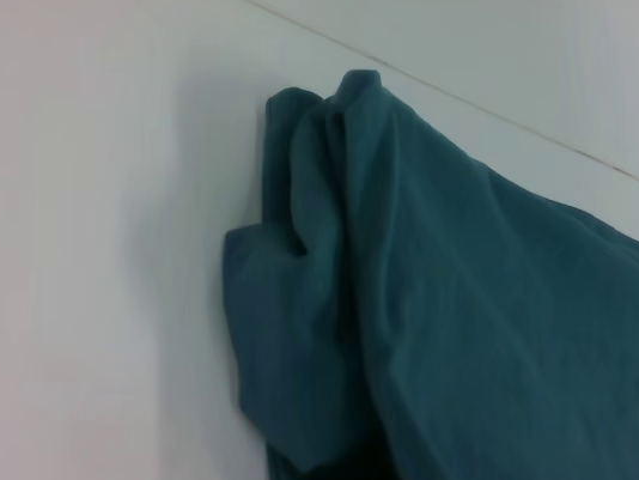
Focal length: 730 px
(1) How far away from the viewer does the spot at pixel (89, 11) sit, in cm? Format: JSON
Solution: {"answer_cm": 26.1}
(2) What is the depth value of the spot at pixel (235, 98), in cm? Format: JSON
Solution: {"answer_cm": 27.8}
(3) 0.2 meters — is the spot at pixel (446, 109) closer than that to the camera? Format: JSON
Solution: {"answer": false}
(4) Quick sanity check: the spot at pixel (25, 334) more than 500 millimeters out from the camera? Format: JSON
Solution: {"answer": false}
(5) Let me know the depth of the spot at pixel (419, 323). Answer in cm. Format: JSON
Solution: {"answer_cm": 21.5}
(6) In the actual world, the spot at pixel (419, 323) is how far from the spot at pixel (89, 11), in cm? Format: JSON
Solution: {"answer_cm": 16.0}
